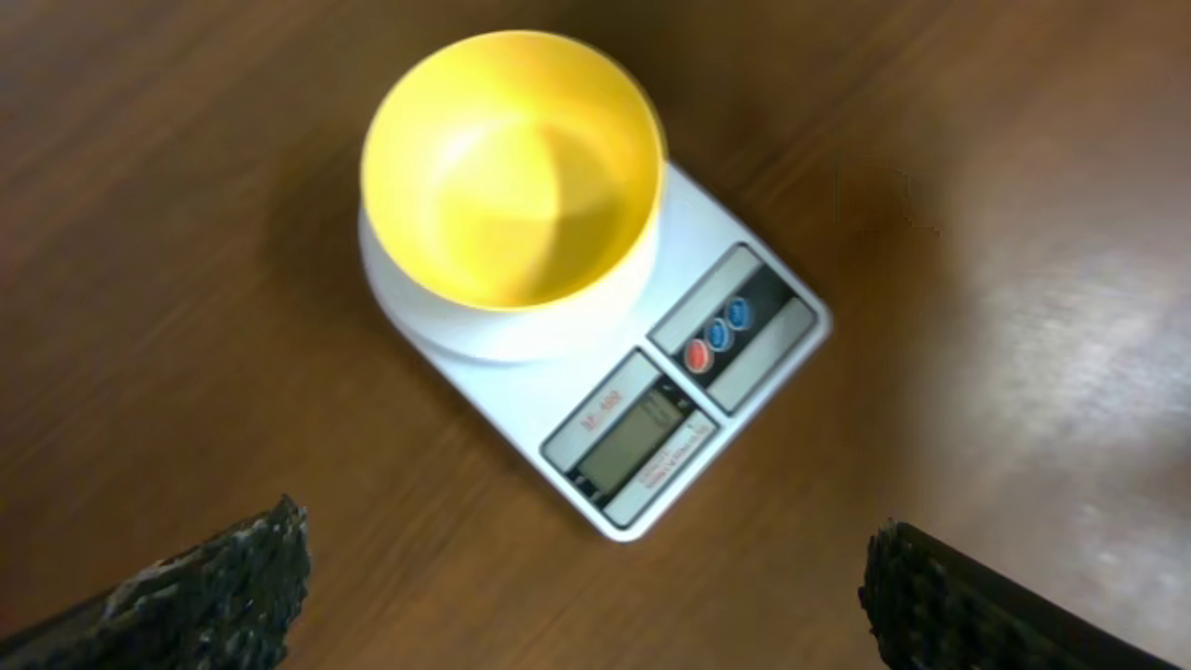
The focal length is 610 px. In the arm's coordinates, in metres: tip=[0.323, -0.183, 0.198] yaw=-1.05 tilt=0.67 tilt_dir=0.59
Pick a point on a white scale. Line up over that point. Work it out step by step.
White scale: at (618, 380)
Where the gripper would land: (616, 494)
Gap right in the picture ≈ 0.001 m
Gap up in the picture ≈ 0.052 m
Picture right, in the arm's axes = (cos(yaw), sin(yaw)) = (cos(-1.05), sin(-1.05)) = (0.498, -0.867)
Picture up, in the arm's axes = (-sin(yaw), cos(yaw)) = (0.867, 0.498)
Move = gap right × picture right + gap up × picture up = 0.001 × (0.498, -0.867) + 0.052 × (0.867, 0.498) = (0.046, 0.025) m
Target = tip + move = (0.323, -0.183) + (0.046, 0.025) = (0.369, -0.158) m
Distance to move = √(0.046² + 0.025²) = 0.052 m
Lined up already (within 0.02 m)? 0.052 ≥ 0.02, so no
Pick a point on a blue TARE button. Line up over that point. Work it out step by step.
Blue TARE button: at (737, 309)
Where the gripper would land: (616, 494)
Gap right in the picture ≈ 0.058 m
Gap up in the picture ≈ 0.087 m
Picture right, in the arm's axes = (cos(yaw), sin(yaw)) = (cos(-1.05), sin(-1.05)) = (0.498, -0.867)
Picture up, in the arm's axes = (-sin(yaw), cos(yaw)) = (0.867, 0.498)
Move = gap right × picture right + gap up × picture up = 0.058 × (0.498, -0.867) + 0.087 × (0.867, 0.498) = (0.104, -0.007) m
Target = tip + move = (0.323, -0.183) + (0.104, -0.007) = (0.427, -0.190) m
Distance to move = √(0.104² + (-0.007)²) = 0.104 m
Lined up already (within 0.02 m)? 0.104 ≥ 0.02, so no
